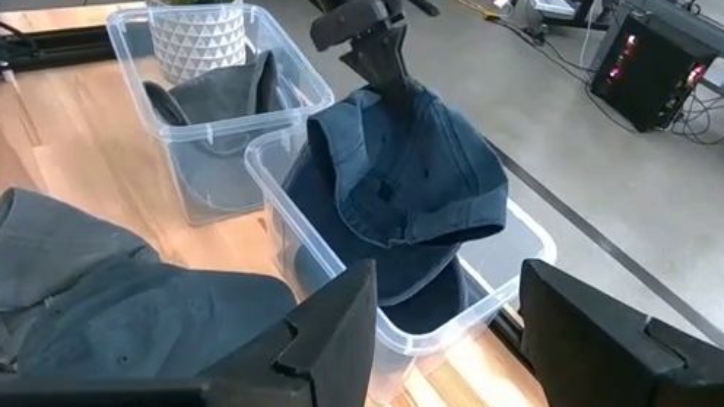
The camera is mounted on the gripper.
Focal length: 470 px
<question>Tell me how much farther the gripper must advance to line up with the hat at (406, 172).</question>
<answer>33.2 cm</answer>
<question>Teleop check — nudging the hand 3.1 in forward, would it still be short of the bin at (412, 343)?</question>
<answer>yes</answer>
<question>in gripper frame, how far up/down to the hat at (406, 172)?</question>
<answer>down by 8.0 cm</answer>
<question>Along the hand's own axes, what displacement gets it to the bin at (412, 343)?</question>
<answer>left by 1.0 cm / down by 15.2 cm / forward by 17.1 cm</answer>
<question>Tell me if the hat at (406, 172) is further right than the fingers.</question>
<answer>no</answer>
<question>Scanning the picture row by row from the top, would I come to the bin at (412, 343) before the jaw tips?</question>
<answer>no</answer>
